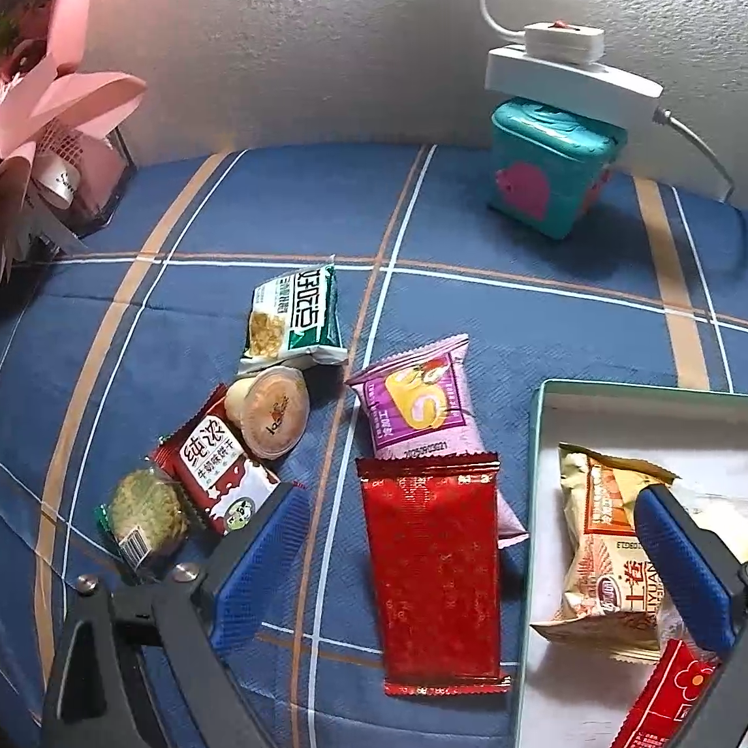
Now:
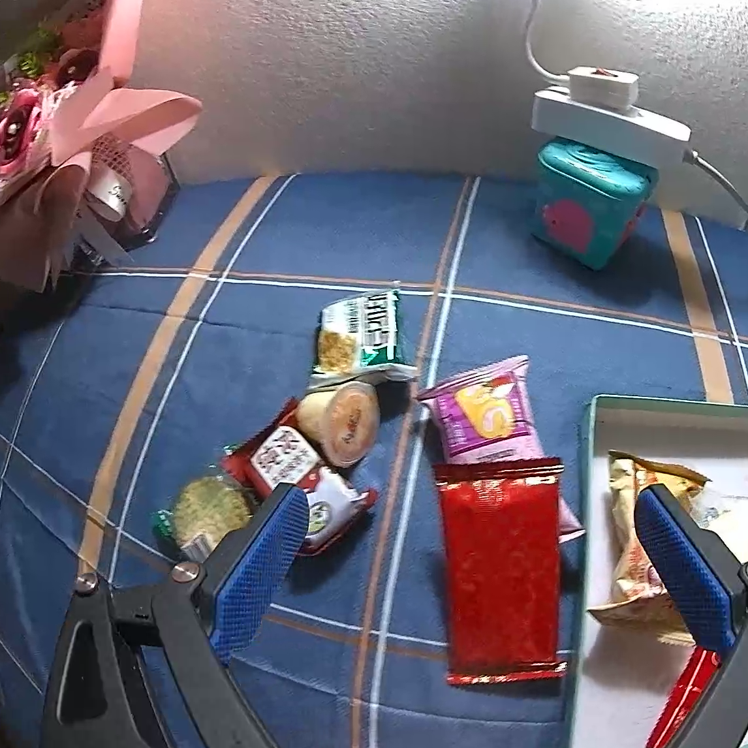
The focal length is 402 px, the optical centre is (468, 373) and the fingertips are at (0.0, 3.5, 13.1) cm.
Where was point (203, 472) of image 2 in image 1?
[137, 465]
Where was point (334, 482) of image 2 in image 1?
[257, 475]
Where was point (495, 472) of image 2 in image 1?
[422, 469]
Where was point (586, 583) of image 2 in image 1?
[530, 593]
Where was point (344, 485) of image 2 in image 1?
[268, 480]
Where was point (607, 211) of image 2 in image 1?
[566, 174]
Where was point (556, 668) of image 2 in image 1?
[499, 683]
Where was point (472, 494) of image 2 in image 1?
[396, 492]
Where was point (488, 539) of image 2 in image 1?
[417, 542]
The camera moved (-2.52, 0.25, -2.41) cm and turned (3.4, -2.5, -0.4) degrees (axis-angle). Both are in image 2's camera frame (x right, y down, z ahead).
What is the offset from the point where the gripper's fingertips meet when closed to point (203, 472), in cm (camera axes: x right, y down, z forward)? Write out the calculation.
Same point in image 1: (137, 465)
Lens distortion: too large to triangulate
Depth ≈ 21.4 cm
Right of the camera ≈ -17.3 cm
Down from the camera ≈ 6.5 cm
From the fingertips = (right, down, depth) - fingertips = (-17.3, 6.5, 21.4) - (0.0, 3.5, 13.1) = (-17.3, 3.0, 8.3) cm
Would the fingertips close on that exact spot? no
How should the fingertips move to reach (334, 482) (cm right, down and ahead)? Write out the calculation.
Same point in image 1: (257, 475)
Lens distortion: too large to triangulate
Depth ≈ 19.7 cm
Right of the camera ≈ -7.0 cm
Down from the camera ≈ 5.7 cm
From the fingertips = (right, down, depth) - fingertips = (-7.0, 5.7, 19.7) - (0.0, 3.5, 13.1) = (-7.0, 2.2, 6.6) cm
Would the fingertips close on that exact spot? no
